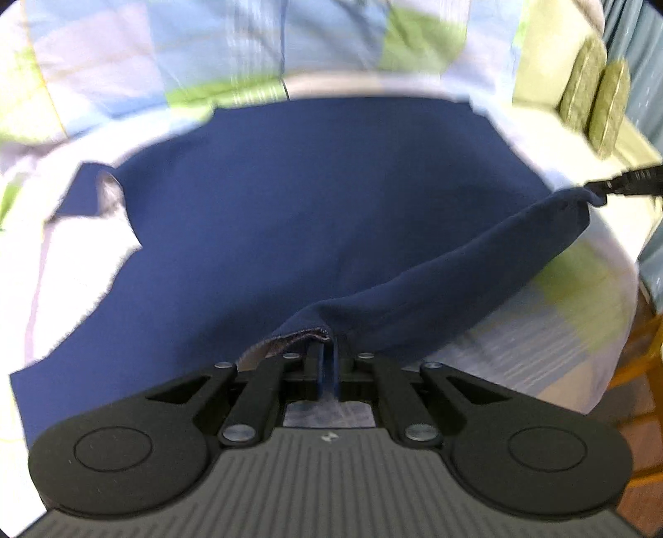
- Compute the depth of the surface at (188,213) in camera coordinates. Tell me briefly.
- I'd say 27.0 cm.
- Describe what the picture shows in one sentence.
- A black gripper pinches a piece of navy cloth spread over pastel checked bedding, while another dark tip holds the cloth's corner at the right.
- The navy garment near (315,215) — depth? Tell me briefly.
- Its depth is about 28.5 cm.
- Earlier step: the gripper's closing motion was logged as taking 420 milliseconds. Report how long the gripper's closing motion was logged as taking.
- The closing motion was logged as taking 420 milliseconds.
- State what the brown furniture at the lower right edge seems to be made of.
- Wood
